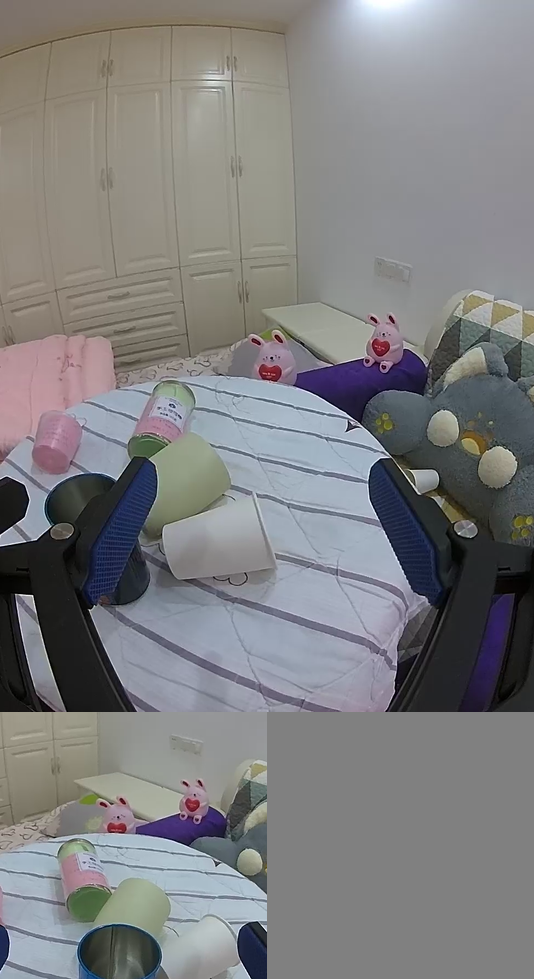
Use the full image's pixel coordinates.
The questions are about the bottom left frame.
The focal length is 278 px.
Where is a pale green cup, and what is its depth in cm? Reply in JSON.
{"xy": [133, 906], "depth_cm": 30.9}
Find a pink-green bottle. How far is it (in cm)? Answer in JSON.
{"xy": [83, 879], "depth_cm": 36.1}
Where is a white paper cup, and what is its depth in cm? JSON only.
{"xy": [199, 960], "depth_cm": 25.5}
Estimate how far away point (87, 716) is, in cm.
202.5
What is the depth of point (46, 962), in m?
0.309
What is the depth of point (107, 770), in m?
2.163
